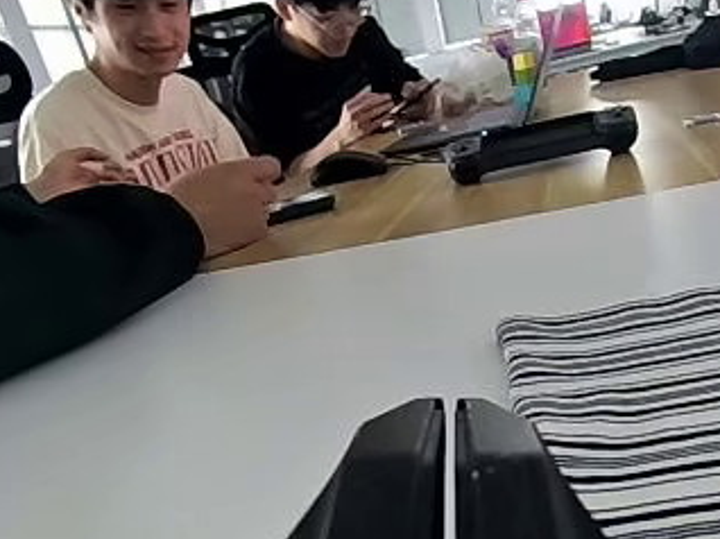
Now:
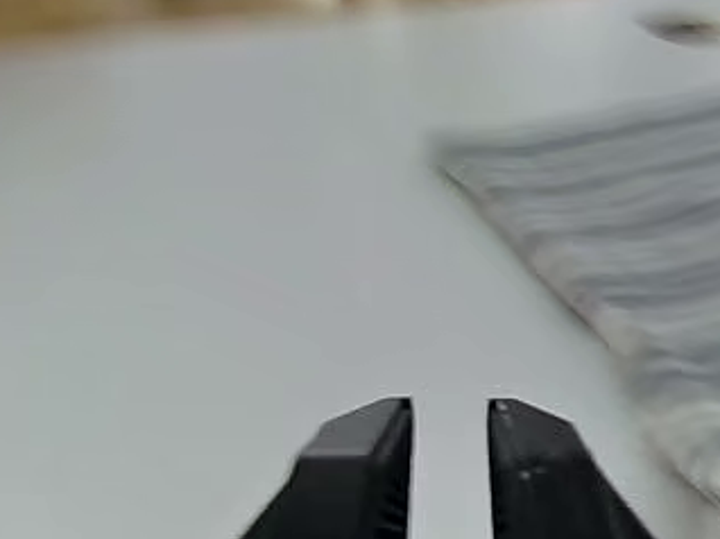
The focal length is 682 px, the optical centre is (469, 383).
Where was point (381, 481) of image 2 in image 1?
on the gripper
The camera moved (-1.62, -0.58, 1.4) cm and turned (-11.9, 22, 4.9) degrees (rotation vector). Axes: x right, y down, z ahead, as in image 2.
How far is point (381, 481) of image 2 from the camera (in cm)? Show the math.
Same point in image 1: it moves with the camera, so can't triangulate
Depth: about 7.2 cm
